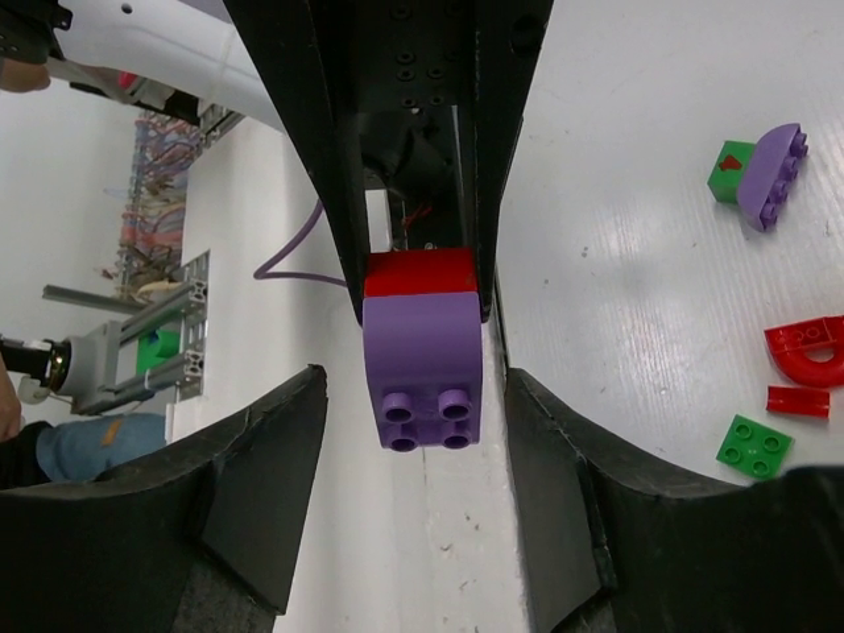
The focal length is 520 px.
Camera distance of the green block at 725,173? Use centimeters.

roughly 34.2 cm

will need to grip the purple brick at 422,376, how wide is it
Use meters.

roughly 0.031 m

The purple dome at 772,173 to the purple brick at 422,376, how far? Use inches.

roughly 12.0 in

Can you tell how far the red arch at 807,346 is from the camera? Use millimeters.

roughly 306 mm

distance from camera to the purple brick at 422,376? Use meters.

roughly 0.140 m

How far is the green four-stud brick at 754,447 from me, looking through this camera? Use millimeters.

roughly 312 mm

